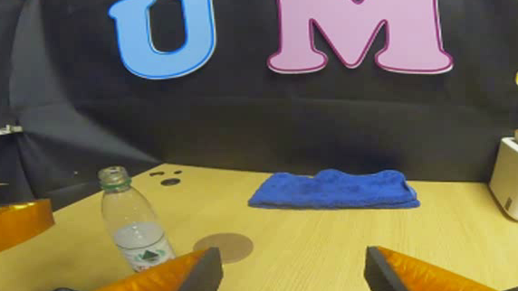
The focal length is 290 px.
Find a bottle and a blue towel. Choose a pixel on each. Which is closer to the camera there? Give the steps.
Bottle: pixel (129, 215), depth ≈ 25.8 cm
Blue towel: pixel (338, 190), depth ≈ 61.2 cm
Comparison: 25.8 < 61.2
Answer: bottle
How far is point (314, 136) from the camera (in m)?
0.652
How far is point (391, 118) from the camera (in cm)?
59.8
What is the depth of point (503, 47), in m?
0.468
